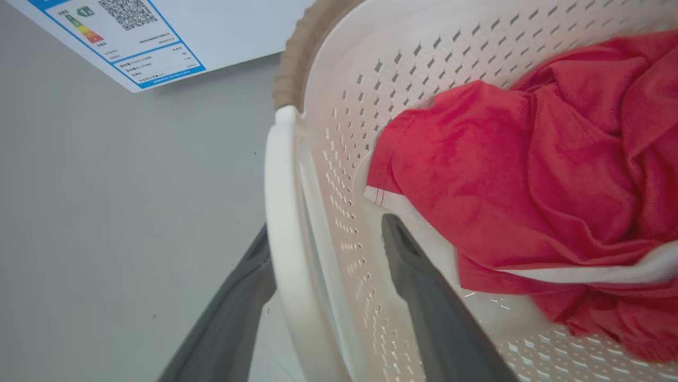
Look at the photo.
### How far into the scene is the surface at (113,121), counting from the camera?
29.3cm

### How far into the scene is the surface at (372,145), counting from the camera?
21.0cm

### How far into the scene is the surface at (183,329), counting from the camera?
23.6cm

